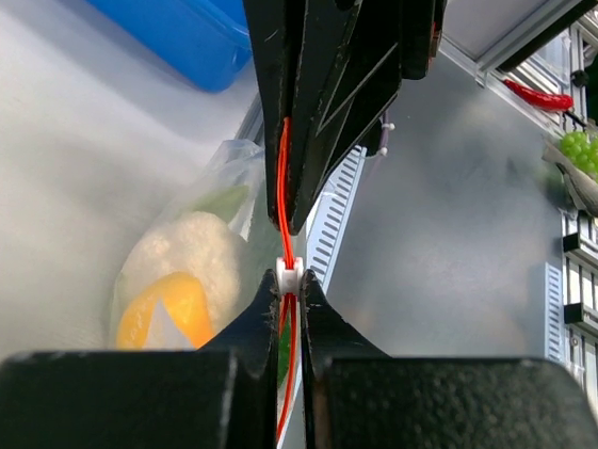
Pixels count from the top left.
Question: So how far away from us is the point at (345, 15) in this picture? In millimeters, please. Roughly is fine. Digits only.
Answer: 125

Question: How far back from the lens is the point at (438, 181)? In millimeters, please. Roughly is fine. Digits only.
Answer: 582

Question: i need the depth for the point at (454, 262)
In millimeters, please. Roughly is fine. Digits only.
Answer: 540

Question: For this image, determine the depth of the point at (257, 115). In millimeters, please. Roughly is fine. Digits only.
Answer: 484

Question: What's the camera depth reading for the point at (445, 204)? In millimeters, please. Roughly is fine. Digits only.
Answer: 571

